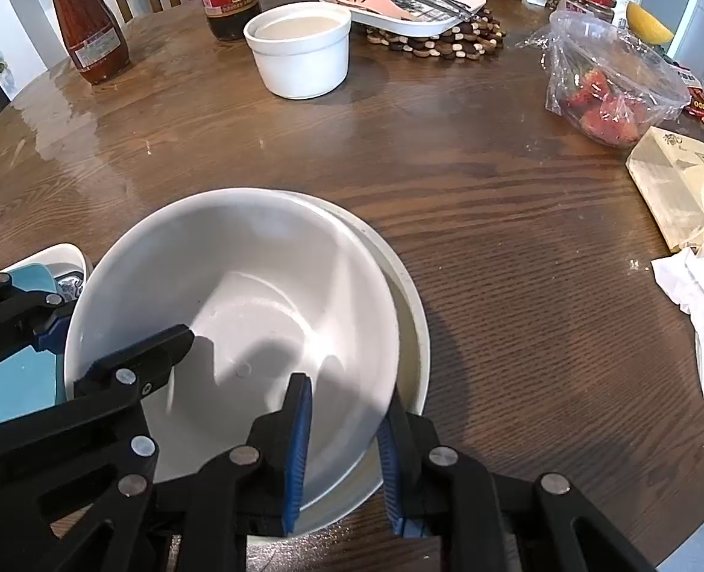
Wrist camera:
(1) Can you tell me whether the spot at pixel x=188, y=301 or the spot at pixel x=437, y=367 is closer to the camera?
Solution: The spot at pixel x=188, y=301 is closer.
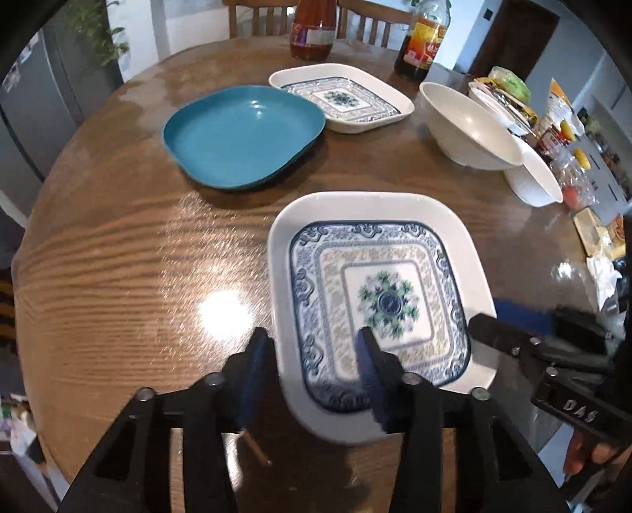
(2) Can you tell me whether the spot at pixel x=468, y=267 or the spot at pixel x=329, y=388 is closer to the camera?
Solution: The spot at pixel x=329, y=388 is closer.
